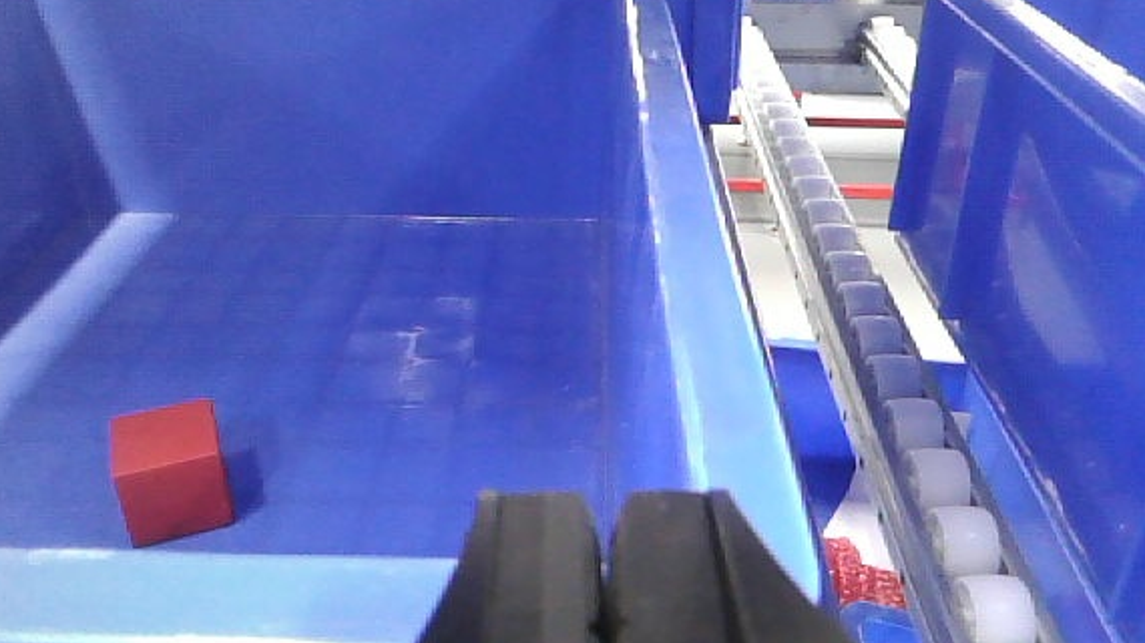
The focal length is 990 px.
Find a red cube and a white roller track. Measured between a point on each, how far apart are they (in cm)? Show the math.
Red cube: at (169, 471), depth ≈ 34.9 cm
White roller track: at (923, 467), depth ≈ 42.7 cm
Gap across the image ≈ 28.8 cm
Depth gap = 42.7 − 34.9 = 7.8 cm
Total distance = √(gap across the image² + depth gap²) = √(28.8² + 7.8²) = 29.8 cm
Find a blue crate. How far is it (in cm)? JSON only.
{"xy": [641, 143], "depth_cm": 27.1}
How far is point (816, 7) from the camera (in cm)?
105.3
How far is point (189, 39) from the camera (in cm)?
55.0
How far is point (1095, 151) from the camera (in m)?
0.355
